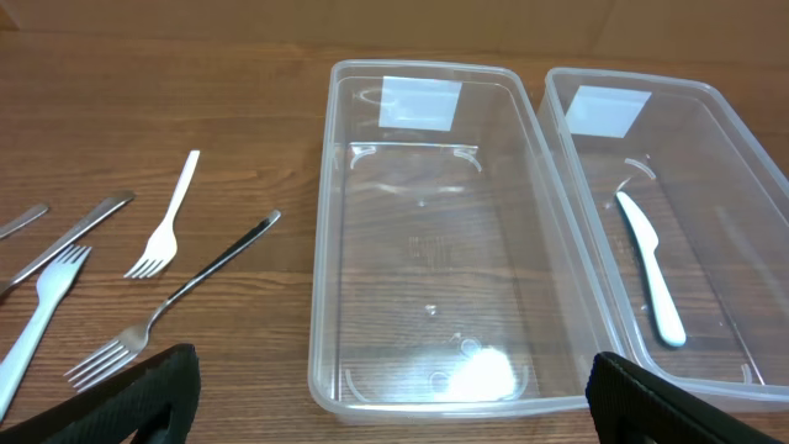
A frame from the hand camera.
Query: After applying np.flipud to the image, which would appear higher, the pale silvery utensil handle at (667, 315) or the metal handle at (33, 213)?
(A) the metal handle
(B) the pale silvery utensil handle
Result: B
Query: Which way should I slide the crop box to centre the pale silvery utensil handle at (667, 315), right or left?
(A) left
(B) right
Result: B
